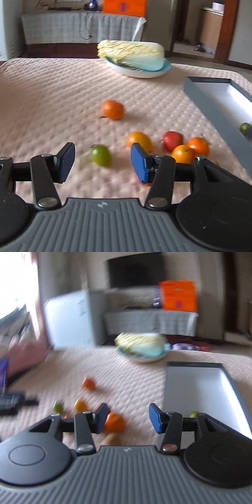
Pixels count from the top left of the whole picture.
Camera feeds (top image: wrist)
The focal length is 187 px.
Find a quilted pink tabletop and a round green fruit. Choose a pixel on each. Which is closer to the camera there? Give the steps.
Quilted pink tabletop: at (33, 106), depth ≈ 35.9 cm
Round green fruit: at (101, 154), depth ≈ 24.3 cm
Comparison: 24.3 < 35.9
Closer to the camera: round green fruit
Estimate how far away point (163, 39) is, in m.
2.186
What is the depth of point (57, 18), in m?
1.659
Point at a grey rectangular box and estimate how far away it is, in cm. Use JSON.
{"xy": [225, 126], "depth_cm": 29.2}
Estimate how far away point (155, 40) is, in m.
2.185
